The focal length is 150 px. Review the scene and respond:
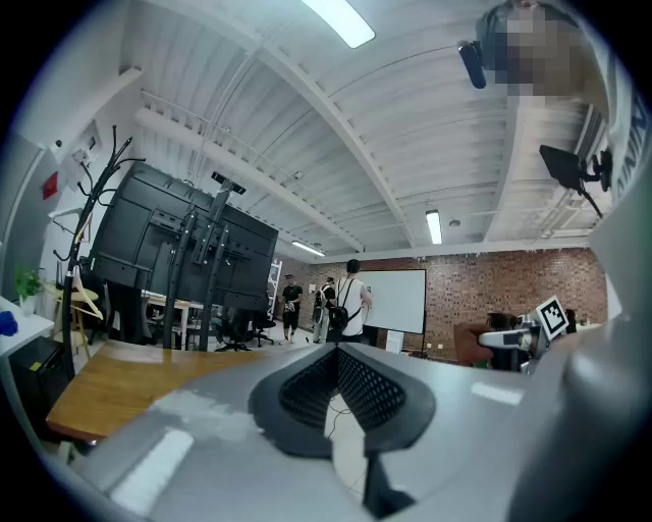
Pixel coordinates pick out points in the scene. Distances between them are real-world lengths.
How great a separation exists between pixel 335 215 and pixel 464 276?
3026 mm

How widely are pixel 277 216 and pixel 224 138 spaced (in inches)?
80.49

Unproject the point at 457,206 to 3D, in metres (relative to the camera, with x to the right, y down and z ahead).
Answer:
(2.141, -0.964, 2.013)

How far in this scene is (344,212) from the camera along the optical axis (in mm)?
2924

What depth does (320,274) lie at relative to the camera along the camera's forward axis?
16.497 ft

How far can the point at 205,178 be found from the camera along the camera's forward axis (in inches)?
87.03

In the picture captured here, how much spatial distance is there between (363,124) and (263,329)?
3832 mm

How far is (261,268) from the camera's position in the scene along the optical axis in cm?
113.0

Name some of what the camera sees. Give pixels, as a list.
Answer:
- table [107,385]

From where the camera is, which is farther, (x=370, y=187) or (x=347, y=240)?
(x=347, y=240)

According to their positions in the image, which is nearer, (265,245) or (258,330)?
(265,245)

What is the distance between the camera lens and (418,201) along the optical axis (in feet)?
7.209

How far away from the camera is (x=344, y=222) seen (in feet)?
10.836

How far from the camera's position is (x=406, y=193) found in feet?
6.901

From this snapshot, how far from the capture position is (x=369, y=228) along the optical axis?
335.9 cm

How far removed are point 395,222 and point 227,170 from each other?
3212 mm

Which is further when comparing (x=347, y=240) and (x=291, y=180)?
(x=347, y=240)

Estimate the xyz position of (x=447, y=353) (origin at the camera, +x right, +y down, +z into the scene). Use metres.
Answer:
(2.415, 1.793, 2.396)
